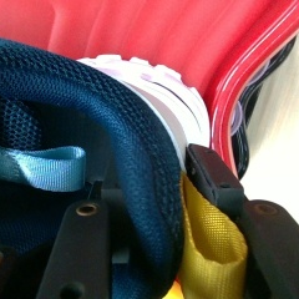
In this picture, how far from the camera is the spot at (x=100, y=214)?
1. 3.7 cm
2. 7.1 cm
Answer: 2
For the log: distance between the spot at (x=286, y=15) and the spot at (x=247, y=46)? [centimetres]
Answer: 2.3 cm.
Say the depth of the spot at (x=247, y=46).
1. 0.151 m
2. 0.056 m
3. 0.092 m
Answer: 1
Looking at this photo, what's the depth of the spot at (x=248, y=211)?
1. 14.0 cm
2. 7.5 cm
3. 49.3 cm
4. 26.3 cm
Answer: 2
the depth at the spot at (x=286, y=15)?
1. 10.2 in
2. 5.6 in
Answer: 2
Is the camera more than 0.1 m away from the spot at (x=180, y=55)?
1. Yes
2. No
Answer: 1
